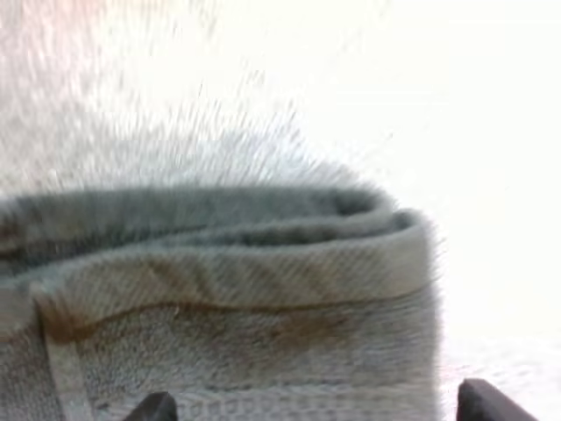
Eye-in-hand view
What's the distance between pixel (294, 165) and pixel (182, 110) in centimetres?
The straight-line distance between pixel (294, 165) and pixel (182, 110) is 3.9 cm.
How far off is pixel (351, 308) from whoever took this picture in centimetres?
Pixel (351, 308) appears at a camera distance of 12.8 cm.
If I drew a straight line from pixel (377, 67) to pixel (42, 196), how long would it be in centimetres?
The 3D distance between pixel (377, 67) and pixel (42, 196) comes to 11.1 cm.
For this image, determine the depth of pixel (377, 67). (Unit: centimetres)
From the lens, pixel (377, 67) is about 17.2 cm away.
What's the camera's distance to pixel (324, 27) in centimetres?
The distance from the camera to pixel (324, 27) comes out to 16.9 cm.
